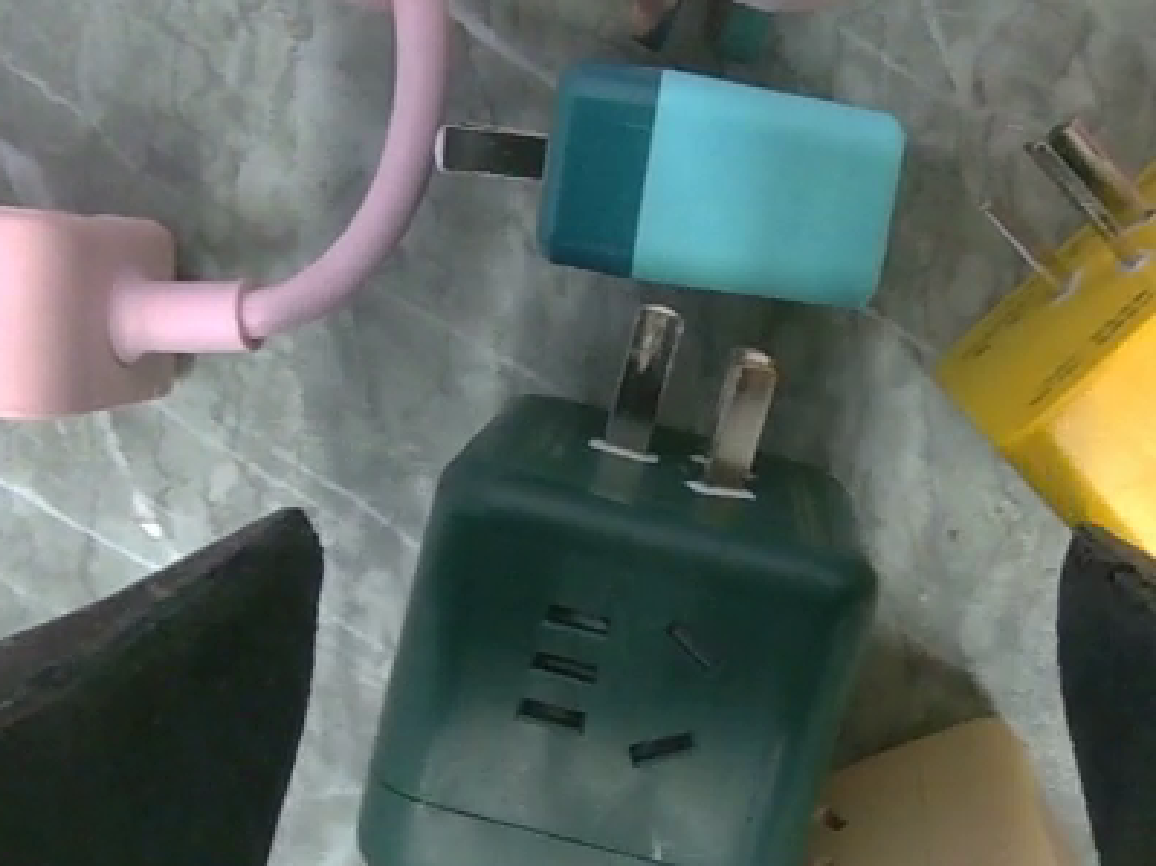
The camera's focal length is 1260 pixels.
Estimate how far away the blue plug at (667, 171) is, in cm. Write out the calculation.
Physical size: about 2.6 cm
Endpoints: (649, 279), (685, 74)
Apparent size = sqrt((685 - 649)^2 + (279 - 74)^2) = 208 px
Distance = focal length * physical size / apparent size = 1260 * 2.6 / 208 = 15.8 cm
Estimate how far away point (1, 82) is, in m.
0.19
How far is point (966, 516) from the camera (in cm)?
20.8
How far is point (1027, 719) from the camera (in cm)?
21.5
